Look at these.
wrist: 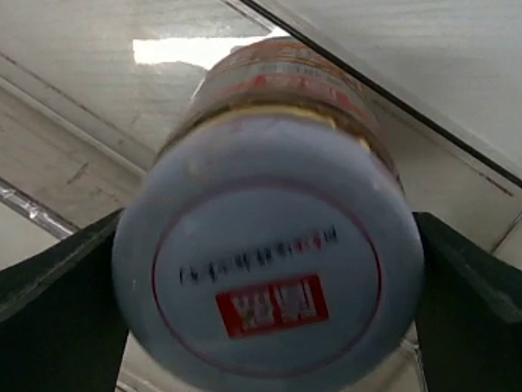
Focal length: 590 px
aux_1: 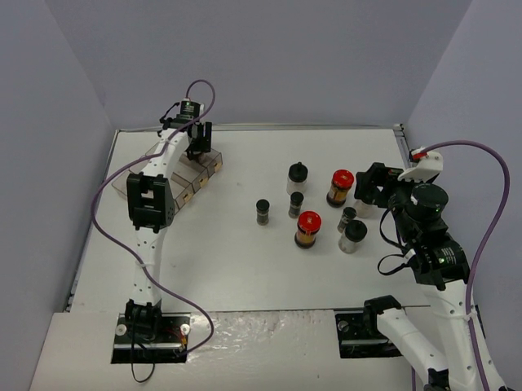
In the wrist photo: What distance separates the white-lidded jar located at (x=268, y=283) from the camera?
Roughly 10.6 centimetres.
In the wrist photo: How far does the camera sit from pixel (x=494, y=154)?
That's 19.8 centimetres.
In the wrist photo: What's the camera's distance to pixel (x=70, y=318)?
10.9 centimetres or so.
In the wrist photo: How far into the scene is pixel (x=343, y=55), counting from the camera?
Estimated at 19.5 centimetres.
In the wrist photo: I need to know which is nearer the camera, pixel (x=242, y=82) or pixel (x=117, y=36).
Pixel (x=242, y=82) is in front.
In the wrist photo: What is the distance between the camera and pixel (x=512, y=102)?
It's 19.3 centimetres away.
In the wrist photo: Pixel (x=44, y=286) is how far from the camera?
9.9 centimetres from the camera.
